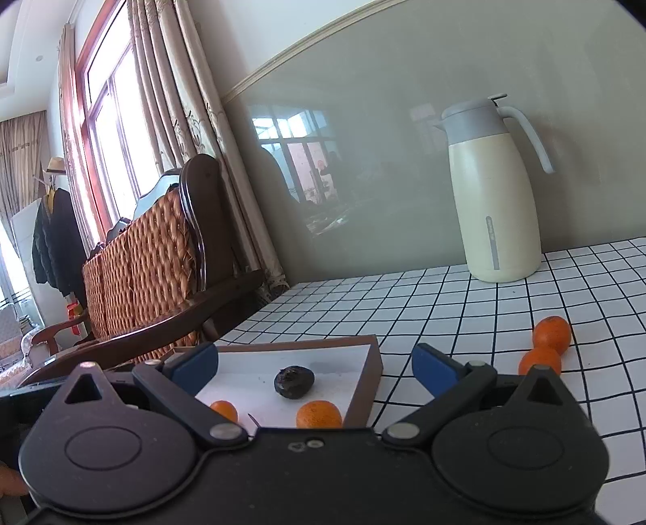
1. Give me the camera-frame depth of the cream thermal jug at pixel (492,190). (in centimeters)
It's about 36.1cm away.
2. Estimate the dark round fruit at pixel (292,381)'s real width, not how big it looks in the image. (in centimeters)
3.8cm or so.
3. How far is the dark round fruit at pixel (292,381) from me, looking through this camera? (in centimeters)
I'd say 30.8cm.
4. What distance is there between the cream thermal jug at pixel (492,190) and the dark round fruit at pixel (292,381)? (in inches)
About 14.2in.
